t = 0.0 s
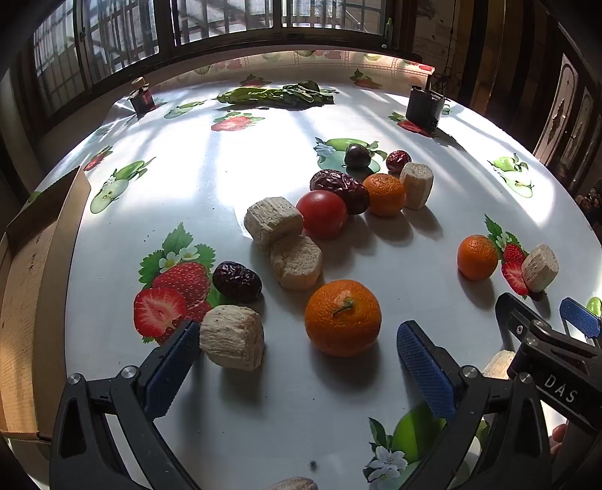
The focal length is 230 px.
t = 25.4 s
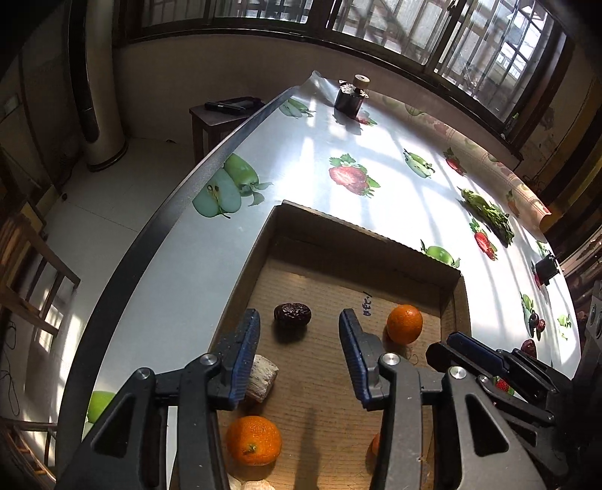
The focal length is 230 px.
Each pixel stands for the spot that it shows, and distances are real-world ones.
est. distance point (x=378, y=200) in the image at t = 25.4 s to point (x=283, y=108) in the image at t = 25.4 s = 23.5 cm.
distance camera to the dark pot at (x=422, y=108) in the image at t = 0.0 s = 26.4 cm.
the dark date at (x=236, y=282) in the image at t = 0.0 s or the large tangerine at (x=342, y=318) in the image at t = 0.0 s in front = The large tangerine.
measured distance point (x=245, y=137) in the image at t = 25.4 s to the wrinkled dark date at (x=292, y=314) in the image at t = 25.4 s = 23.9 cm.
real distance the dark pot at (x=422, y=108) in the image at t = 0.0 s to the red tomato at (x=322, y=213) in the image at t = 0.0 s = 29.6 cm.
